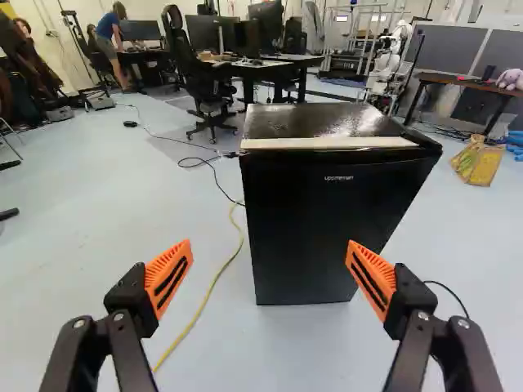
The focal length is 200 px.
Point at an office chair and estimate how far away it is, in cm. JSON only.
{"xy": [209, 77], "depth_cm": 183.5}
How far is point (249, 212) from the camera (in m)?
0.541
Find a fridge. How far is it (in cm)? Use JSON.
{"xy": [327, 221], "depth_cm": 56.8}
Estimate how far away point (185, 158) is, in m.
2.076
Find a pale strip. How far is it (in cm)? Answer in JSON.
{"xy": [327, 143], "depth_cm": 46.9}
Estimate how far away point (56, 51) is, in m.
3.777
